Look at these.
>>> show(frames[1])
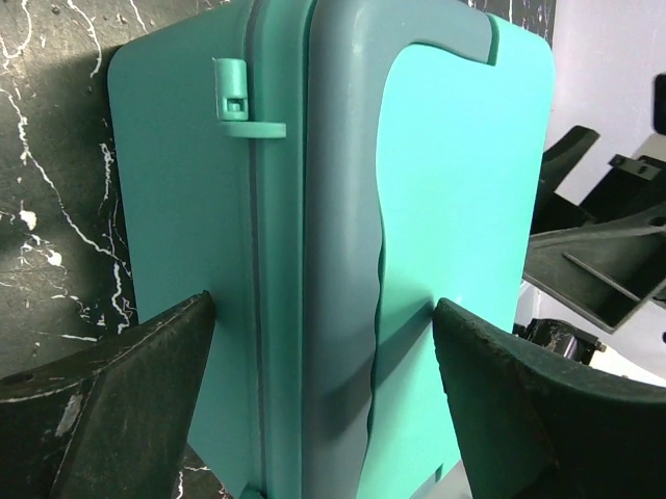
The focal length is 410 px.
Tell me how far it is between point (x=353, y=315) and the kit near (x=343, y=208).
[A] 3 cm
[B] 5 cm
A
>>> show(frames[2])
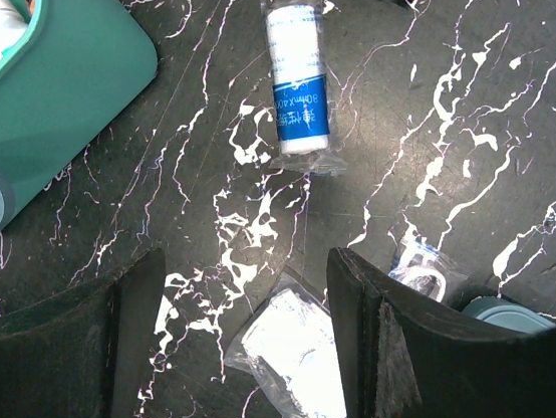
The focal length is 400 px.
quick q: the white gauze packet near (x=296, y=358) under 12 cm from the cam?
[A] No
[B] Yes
A
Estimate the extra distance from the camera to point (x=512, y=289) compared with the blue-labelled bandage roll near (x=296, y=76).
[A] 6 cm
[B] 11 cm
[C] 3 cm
C
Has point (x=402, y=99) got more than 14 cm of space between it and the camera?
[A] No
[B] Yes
B
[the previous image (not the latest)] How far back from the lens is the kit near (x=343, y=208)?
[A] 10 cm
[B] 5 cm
A
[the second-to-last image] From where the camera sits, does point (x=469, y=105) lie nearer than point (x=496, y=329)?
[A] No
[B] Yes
A
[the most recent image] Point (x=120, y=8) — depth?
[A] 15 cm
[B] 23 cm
B
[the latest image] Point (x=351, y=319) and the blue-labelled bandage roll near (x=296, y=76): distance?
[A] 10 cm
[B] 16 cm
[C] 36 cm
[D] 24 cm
B
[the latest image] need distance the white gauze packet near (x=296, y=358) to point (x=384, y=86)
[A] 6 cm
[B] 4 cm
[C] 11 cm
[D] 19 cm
D
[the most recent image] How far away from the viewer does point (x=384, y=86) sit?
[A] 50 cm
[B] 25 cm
B
